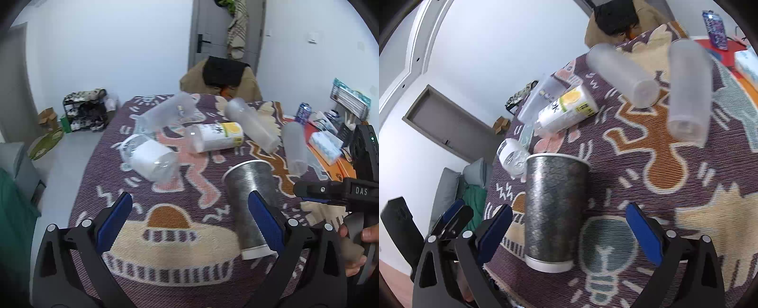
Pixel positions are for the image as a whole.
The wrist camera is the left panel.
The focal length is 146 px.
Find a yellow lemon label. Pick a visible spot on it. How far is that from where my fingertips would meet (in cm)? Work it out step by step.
Where the fingertips would meet: pixel (189, 189), depth ≈ 13.1 cm
Yellow lemon label: pixel (216, 136), depth ≈ 30.7 cm
Ahead = object depth − fingertip depth = 30.7 − 13.1 = 17.6 cm
Right of the fingertips ≈ 5.9 cm
Down from the fingertips ≈ -6.8 cm
Straight-line distance = √(ahead² + right² + down²) = √(17.6² + 5.9² + (-6.8)²) = 19.8 cm
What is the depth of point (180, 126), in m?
0.421
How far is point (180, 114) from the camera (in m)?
0.403
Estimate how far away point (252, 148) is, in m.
0.366
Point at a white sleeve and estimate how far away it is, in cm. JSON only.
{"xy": [151, 157], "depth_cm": 23.5}
